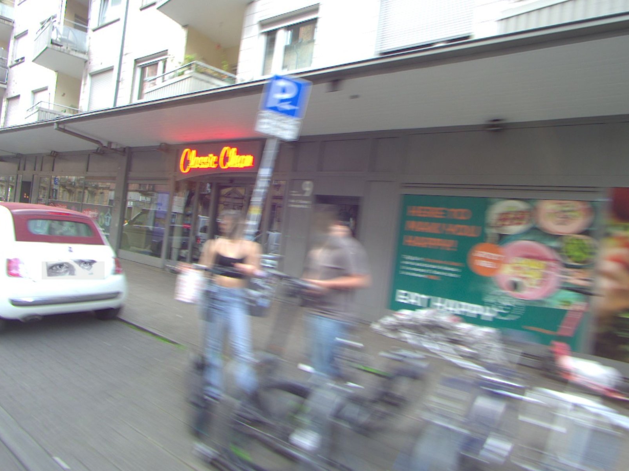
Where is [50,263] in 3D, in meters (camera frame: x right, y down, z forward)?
(-3.08, 0.32, 4.48)

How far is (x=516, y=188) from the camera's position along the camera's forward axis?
5759 mm

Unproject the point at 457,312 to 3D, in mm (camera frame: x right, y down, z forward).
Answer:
(2235, 1162, 6047)

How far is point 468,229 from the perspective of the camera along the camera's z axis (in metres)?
6.10

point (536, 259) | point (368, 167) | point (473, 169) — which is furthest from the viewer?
point (368, 167)

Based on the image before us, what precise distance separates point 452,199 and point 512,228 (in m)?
0.97

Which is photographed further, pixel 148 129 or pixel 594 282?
pixel 148 129

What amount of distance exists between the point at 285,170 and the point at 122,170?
6.51 m

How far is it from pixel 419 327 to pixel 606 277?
97.4 inches

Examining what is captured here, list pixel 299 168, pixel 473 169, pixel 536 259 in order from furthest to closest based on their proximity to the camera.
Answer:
1. pixel 299 168
2. pixel 473 169
3. pixel 536 259

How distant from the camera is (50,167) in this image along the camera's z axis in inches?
607

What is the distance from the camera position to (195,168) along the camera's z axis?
388 inches

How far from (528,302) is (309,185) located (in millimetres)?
4374

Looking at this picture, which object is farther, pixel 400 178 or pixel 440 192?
pixel 400 178

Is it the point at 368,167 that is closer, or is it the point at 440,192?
the point at 440,192

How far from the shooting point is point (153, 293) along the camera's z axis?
7.63 meters

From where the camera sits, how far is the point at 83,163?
1380 cm

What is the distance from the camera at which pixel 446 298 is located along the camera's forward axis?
6.20 metres

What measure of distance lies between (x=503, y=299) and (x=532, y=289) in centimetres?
41

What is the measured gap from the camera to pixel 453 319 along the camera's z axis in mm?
5770

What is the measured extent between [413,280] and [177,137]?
6.86 m

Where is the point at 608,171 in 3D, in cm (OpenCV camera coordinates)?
(385, -81, 515)

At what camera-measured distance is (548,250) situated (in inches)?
216
